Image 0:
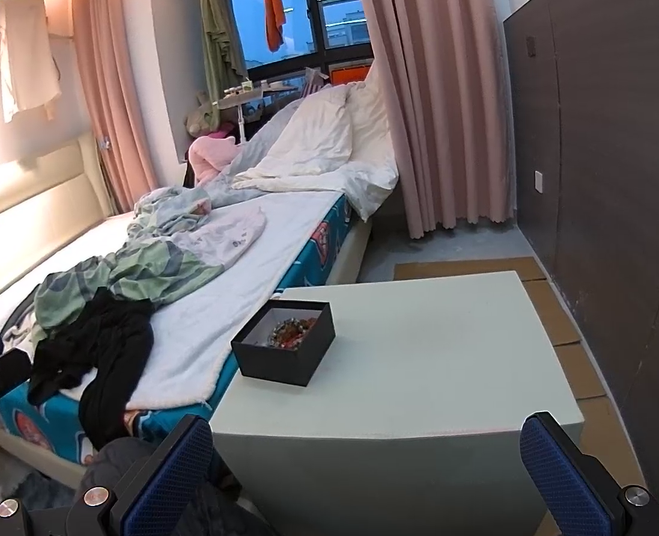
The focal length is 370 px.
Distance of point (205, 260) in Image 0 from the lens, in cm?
About 93.4 centimeters.
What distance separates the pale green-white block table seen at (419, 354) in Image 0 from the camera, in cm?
Somewhere near 47.1 centimeters.
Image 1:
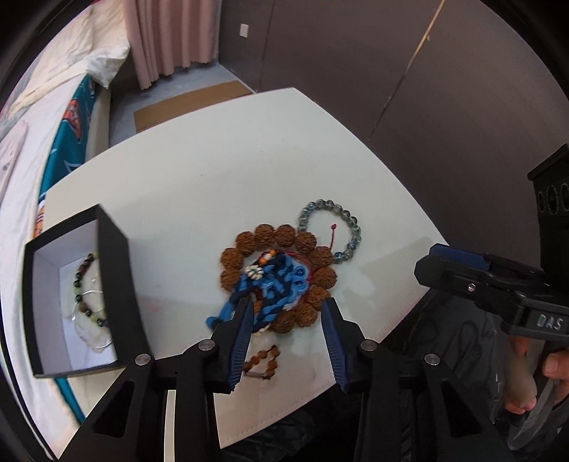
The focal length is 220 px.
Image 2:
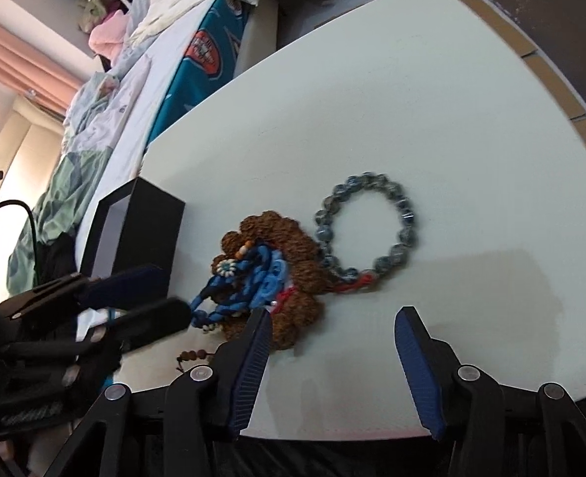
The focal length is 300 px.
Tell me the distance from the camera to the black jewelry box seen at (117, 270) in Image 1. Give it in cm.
The camera is 12.9 centimeters from the black jewelry box seen at (117, 270) in Image 1.
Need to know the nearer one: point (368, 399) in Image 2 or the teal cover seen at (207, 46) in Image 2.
Point (368, 399) in Image 2, it seems.
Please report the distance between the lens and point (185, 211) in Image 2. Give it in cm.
28.3 centimeters.
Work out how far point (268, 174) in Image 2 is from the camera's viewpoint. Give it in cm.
About 22.9 centimeters from the camera.
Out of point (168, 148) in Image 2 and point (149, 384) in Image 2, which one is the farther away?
That would be point (168, 148) in Image 2.
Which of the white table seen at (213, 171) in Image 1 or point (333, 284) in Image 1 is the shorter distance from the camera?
Point (333, 284) in Image 1.
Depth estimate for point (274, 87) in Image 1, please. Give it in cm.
I'd say 89.0 centimeters.
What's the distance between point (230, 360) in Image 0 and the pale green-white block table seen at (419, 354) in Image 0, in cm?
About 28.9 centimeters apart.
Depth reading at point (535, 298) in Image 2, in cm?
Maybe 9.8 centimeters.
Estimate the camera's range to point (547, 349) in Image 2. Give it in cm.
It's roughly 8.7 centimeters from the lens.
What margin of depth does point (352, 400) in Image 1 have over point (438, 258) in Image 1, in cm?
Point (352, 400) in Image 1 is 26.1 centimeters farther back.
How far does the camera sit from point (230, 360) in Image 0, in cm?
55.2 centimeters, roughly.
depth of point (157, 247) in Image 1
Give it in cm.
I'd say 17.2 centimeters.
